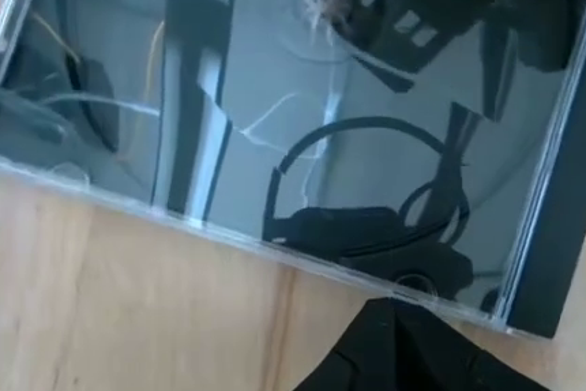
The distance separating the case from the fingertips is 1.9 inches.
